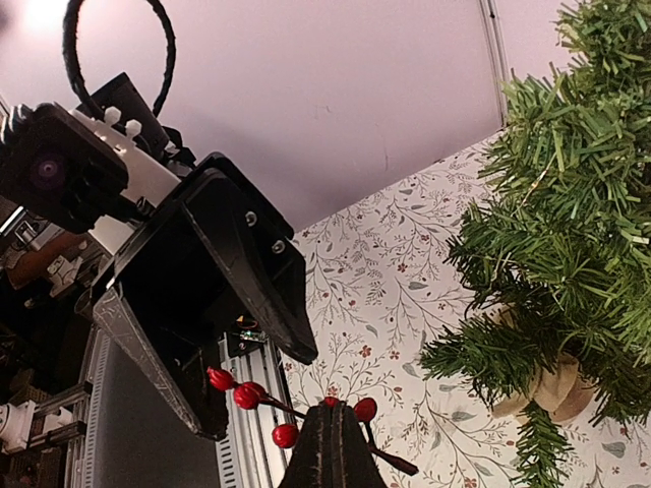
[request] Please report how much more distance separates the camera from point column 181, row 35 than from point column 576, row 448.
[reply] 9.6 in
[request] How do point column 45, row 366 and point column 514, row 26 compare, which is closer to the camera?
[reply] Point column 514, row 26
[request] how far away is point column 577, row 151 from the camera in this shot
[reply] 4.2 in
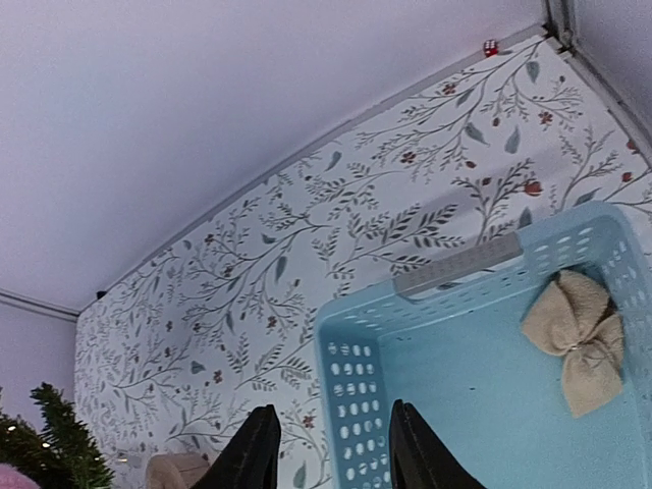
[request] Please report how much more distance separates the camera from point column 327, row 251 than from point column 533, row 184.
[reply] 3.9 in
[request] How do point column 167, row 440 and point column 43, row 350 compare, which is closer to the camera?
[reply] Point column 167, row 440
[request] how far away is point column 94, row 165 from the camera in this shot
[reply] 15.6 in
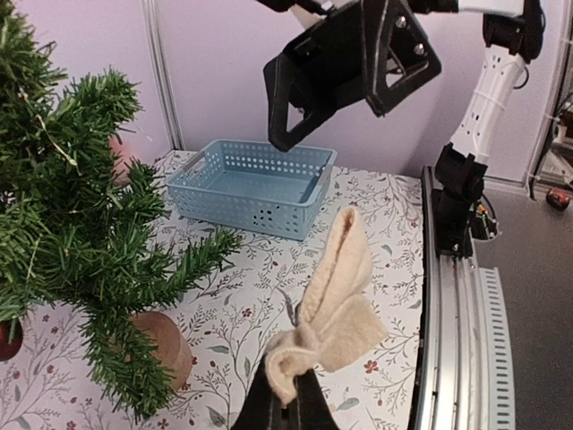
[request] Please report how much more distance separates the camera from point column 333, row 184 than from point column 266, row 332.
[reply] 11.1 in
[request] How do point column 165, row 240 and point column 148, row 96 compare, which is closer to the camera?
[reply] Point column 165, row 240
[request] how far away is point column 447, row 116 from the camera in this shot
[reply] 24.4 in
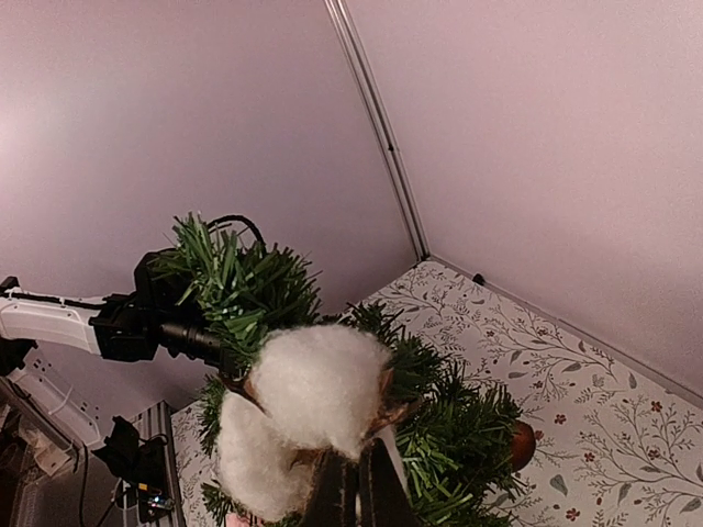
[request] Please report how much more distance separates the camera from point column 159, row 198 than from point column 124, row 329.
[reply] 10.4 in
[request] How do point column 151, row 149 and point column 538, row 445 compare, which is closer to the camera?
[reply] Point column 538, row 445
[request] how far away is point column 629, row 214 from the camera in this shot
[reply] 15.0 in
